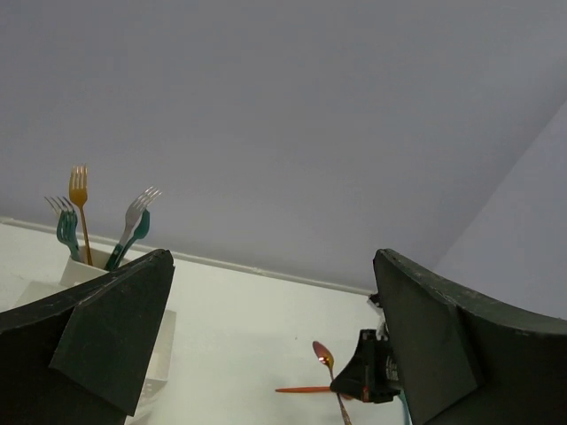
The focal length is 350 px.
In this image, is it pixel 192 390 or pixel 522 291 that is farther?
pixel 522 291

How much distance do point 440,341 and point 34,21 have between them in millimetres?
691

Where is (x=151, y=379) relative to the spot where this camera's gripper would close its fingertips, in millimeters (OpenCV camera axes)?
(-154, 177, 260)

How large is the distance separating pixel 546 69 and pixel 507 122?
131 millimetres

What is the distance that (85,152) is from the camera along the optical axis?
0.65 meters

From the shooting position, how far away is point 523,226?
883 mm

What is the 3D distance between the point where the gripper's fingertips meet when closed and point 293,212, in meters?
0.69

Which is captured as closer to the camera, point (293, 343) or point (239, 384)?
point (239, 384)

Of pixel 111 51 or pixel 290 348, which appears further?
pixel 290 348

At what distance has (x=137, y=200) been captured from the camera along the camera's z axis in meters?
0.49

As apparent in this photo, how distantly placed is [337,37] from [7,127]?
60.6cm

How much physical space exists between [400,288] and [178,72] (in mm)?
612

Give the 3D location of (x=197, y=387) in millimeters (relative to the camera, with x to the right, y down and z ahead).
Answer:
(-139, 266, 539)

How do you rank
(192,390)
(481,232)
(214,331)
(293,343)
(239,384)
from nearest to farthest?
(192,390)
(239,384)
(214,331)
(293,343)
(481,232)

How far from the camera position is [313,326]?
0.79m

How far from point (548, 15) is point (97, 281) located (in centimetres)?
96.5

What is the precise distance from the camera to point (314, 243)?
0.91 m

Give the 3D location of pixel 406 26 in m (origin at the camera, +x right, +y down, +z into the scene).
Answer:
(0.230, -0.366, 0.657)

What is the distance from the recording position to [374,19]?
25.07 inches

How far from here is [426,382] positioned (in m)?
0.10

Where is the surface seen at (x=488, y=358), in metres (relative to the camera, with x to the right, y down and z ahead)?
(0.039, 0.027, 0.066)

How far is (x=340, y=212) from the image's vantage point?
0.88m

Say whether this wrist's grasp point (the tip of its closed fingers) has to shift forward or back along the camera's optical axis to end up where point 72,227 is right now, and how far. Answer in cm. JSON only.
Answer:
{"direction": "forward", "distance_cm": 27.8}

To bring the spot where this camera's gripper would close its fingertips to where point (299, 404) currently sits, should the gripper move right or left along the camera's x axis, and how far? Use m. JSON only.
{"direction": "right", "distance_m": 0.030}

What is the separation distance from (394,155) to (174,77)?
511 mm

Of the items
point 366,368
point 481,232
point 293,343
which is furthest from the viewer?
point 481,232

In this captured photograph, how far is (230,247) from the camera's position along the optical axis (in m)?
0.85
